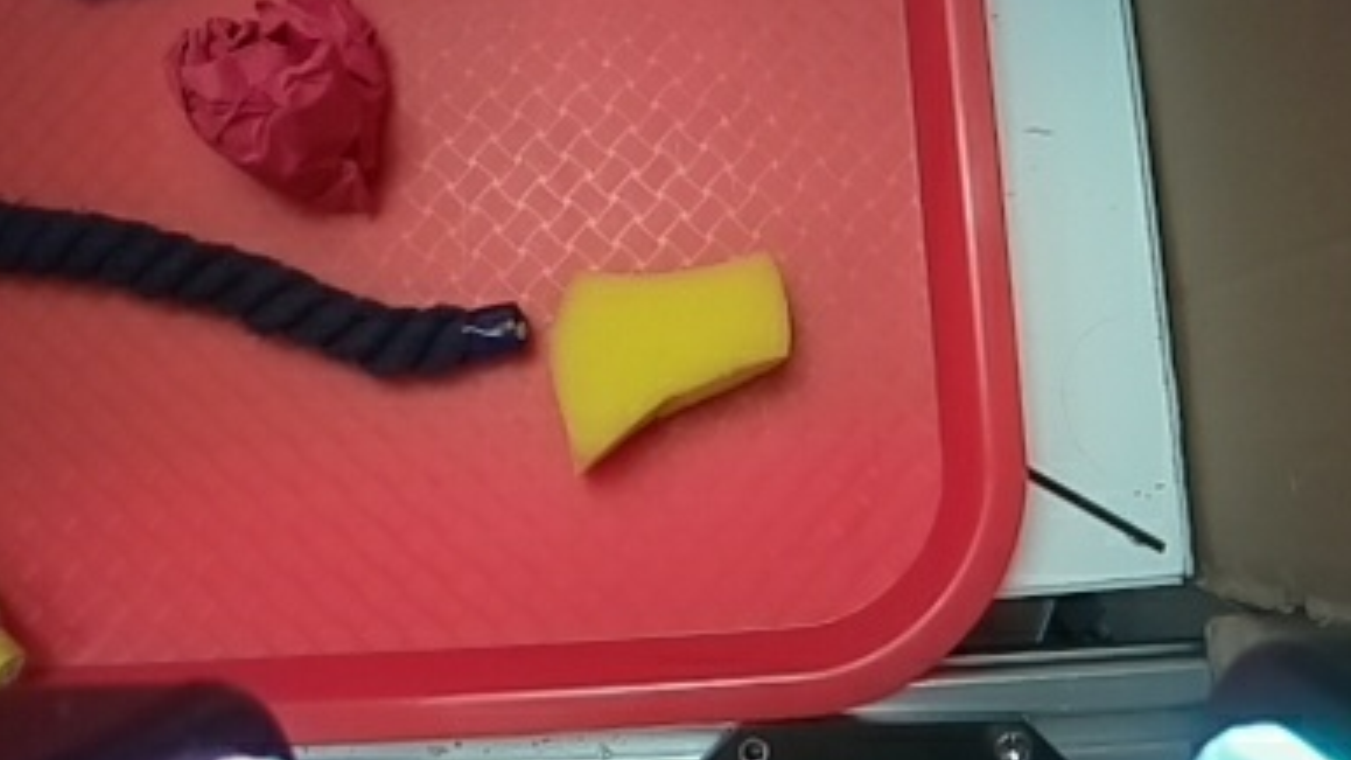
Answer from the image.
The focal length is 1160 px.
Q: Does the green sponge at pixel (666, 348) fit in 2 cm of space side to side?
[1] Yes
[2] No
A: [2] No
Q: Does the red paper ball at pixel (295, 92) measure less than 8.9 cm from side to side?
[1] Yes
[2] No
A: [1] Yes
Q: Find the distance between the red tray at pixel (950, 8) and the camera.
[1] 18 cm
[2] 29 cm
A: [2] 29 cm
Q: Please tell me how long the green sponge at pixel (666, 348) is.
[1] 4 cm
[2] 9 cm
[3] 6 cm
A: [3] 6 cm
